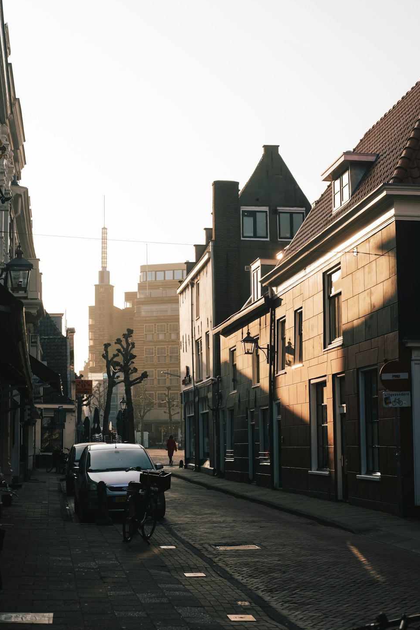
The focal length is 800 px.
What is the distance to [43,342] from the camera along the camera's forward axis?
58.3 m

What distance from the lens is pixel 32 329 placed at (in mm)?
40569

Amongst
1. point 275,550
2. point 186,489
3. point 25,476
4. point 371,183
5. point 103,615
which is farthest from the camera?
point 25,476

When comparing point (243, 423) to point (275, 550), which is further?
point (243, 423)

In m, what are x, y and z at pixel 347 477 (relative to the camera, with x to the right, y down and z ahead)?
(3.34, 3.97, 19.58)

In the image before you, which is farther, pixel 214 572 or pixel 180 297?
pixel 180 297

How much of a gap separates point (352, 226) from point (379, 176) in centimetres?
135

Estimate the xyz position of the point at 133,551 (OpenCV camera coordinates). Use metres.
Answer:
(-1.13, 3.51, 11.95)

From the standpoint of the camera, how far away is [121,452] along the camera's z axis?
18609mm

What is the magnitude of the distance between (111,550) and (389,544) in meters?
4.51

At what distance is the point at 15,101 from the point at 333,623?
19892mm

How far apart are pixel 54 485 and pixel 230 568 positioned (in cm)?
2079

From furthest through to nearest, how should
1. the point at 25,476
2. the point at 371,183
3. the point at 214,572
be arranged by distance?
1. the point at 25,476
2. the point at 371,183
3. the point at 214,572

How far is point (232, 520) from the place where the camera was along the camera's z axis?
16.9m

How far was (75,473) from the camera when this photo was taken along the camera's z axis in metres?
19.8

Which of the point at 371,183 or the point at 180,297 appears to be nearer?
the point at 371,183

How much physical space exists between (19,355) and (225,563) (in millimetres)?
4053

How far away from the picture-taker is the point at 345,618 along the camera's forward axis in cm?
743

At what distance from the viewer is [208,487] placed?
29340mm

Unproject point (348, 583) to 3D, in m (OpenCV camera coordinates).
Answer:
(1.61, 3.11, 9.31)

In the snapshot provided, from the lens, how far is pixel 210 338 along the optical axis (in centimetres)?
4044

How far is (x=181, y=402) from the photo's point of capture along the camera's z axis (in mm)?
48974

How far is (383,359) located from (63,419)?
2471 centimetres
